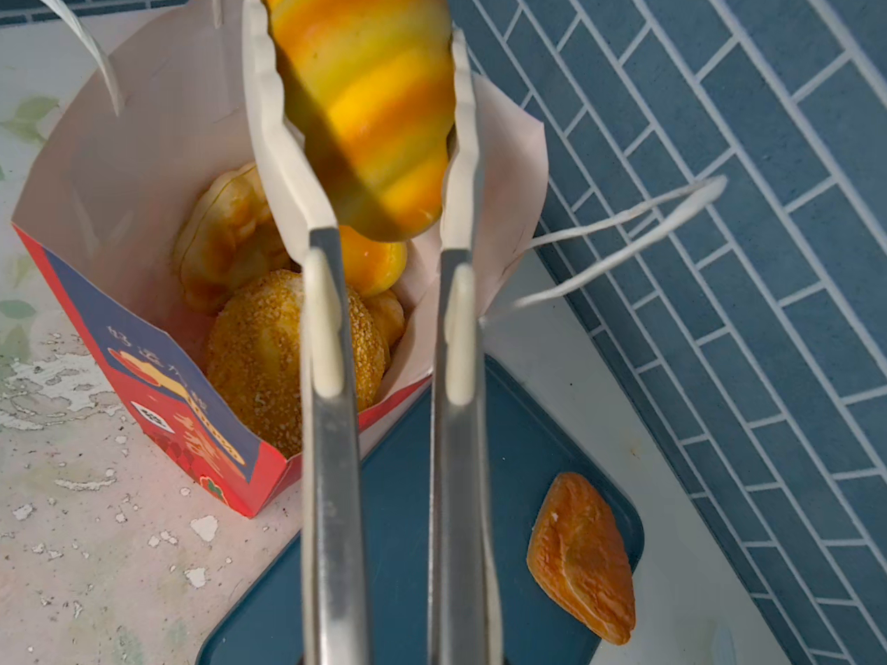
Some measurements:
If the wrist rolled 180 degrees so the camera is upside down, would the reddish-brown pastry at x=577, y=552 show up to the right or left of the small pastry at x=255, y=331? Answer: left
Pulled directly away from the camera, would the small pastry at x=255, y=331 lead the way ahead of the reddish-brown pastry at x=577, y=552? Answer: no
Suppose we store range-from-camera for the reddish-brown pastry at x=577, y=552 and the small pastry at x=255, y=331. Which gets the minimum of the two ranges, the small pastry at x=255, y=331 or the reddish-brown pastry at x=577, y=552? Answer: the small pastry
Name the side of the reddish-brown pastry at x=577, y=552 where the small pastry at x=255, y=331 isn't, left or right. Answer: right
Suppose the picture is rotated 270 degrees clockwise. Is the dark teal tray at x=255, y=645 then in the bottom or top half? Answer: bottom
